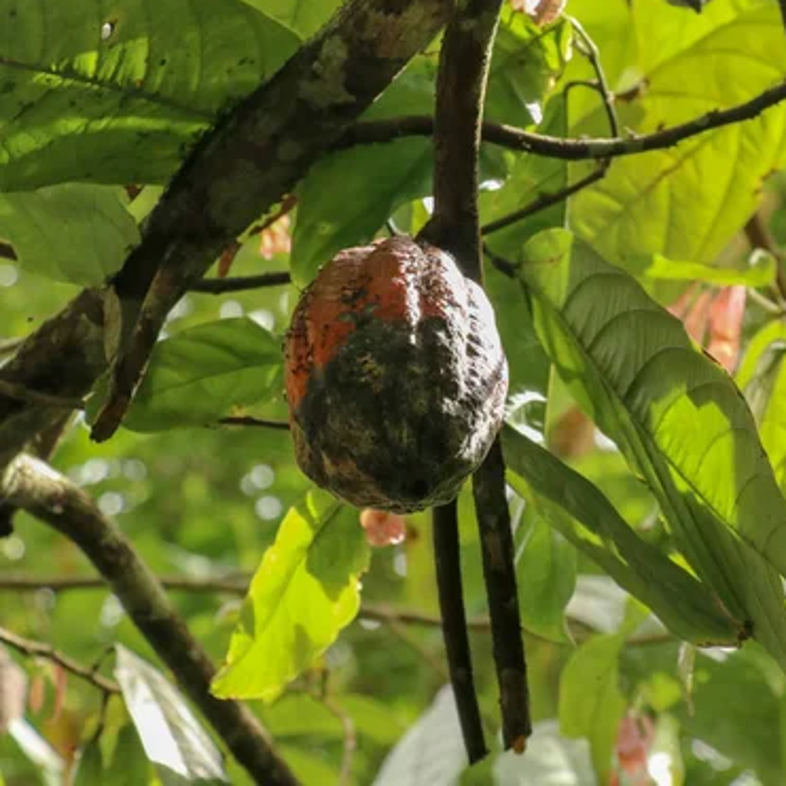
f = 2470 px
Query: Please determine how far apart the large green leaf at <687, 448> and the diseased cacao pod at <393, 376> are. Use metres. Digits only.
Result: 0.22
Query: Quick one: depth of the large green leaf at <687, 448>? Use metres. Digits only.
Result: 1.26
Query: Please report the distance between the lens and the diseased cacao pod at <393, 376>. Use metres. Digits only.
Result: 1.09
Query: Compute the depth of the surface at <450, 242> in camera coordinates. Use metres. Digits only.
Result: 1.16
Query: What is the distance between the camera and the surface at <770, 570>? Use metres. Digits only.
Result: 1.22
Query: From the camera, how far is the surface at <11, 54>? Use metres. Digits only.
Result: 1.21
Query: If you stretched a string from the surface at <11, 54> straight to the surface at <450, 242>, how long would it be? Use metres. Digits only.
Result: 0.24
